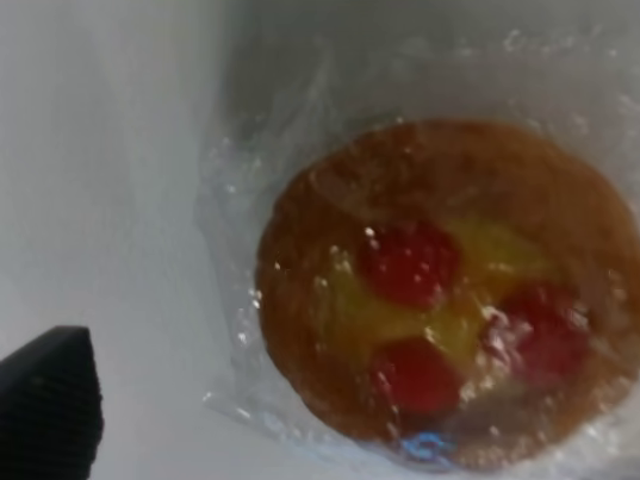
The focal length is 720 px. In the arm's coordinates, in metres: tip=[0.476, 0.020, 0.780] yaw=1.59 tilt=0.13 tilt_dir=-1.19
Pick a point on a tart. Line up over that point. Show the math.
Tart: at (459, 294)
Where the gripper would land: (401, 346)
Gap right in the image ≈ 0.009 m
Gap up in the image ≈ 0.012 m
Image right, in the arm's axes = (cos(yaw), sin(yaw)) = (cos(1.59), sin(1.59)) = (-0.019, 1.000)
Image up, in the arm's axes = (-sin(yaw), cos(yaw)) = (-1.000, -0.019)
Move = gap right · image right + gap up · image up = 0.009 · (-0.019, 1.000) + 0.012 · (-1.000, -0.019) = (-0.012, 0.009) m
Goal = tip + move = (0.476, 0.020) + (-0.012, 0.009) = (0.464, 0.029) m
Length of the move = √((-0.012)² + 0.009²) = 0.015 m
Lined up already (within 0.02 m)? 0.015 < 0.02, so yes
